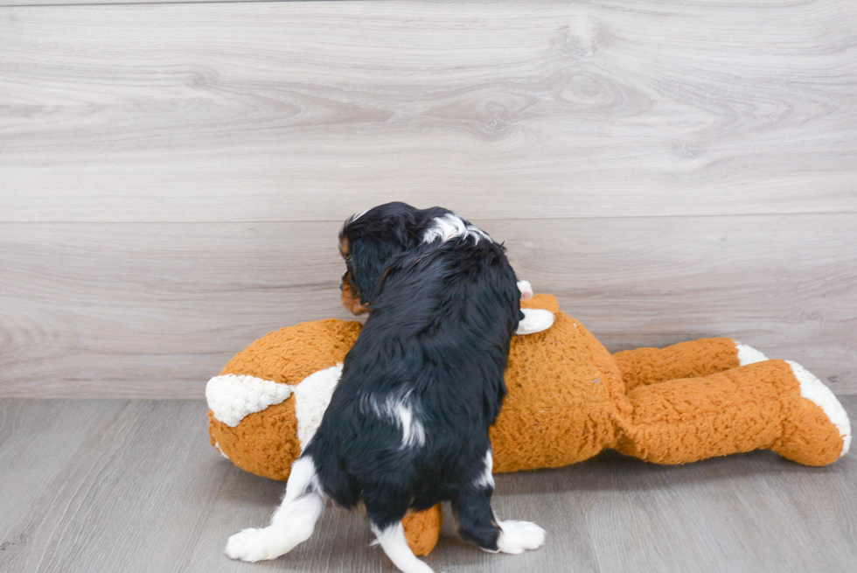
1. How much does the stuffed animal measure along its longest side?
56.0 cm.
2. How far away from the viewer does the stuffed animal sit?
83.9 cm.
